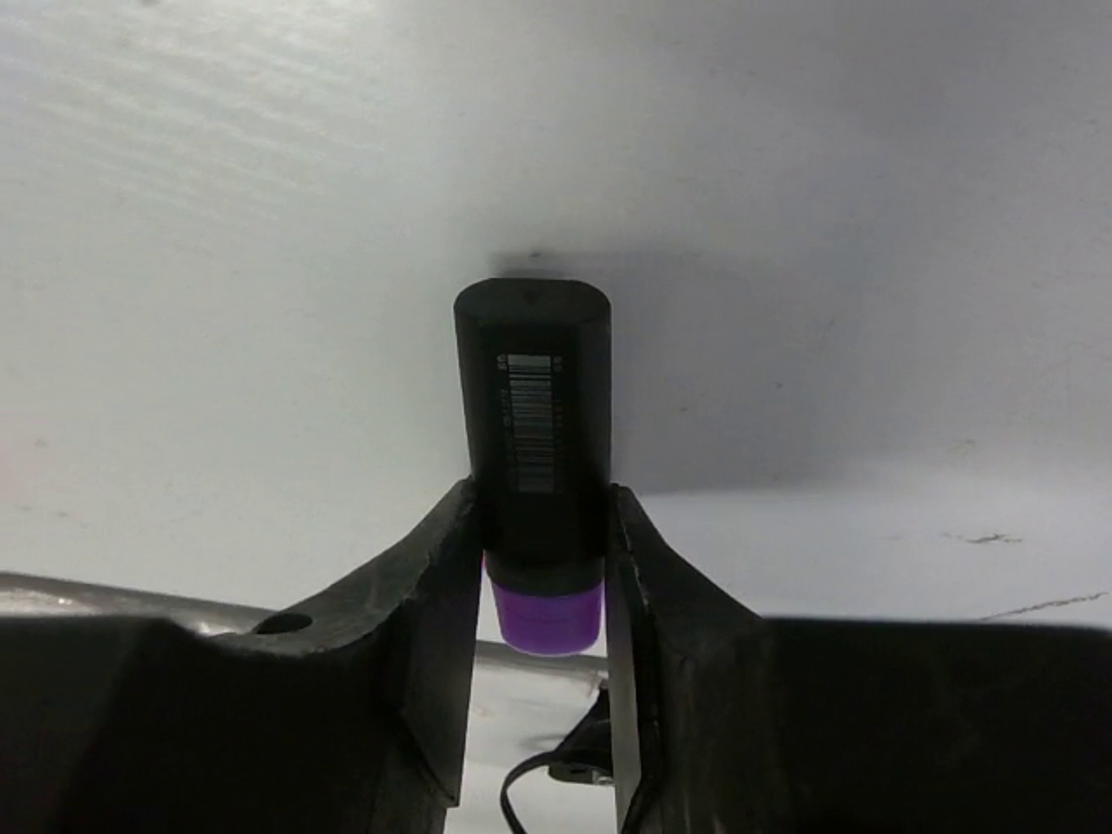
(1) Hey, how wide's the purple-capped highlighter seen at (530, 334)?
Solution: about 2.5 centimeters
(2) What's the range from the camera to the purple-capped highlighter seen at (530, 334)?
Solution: about 10.3 centimeters
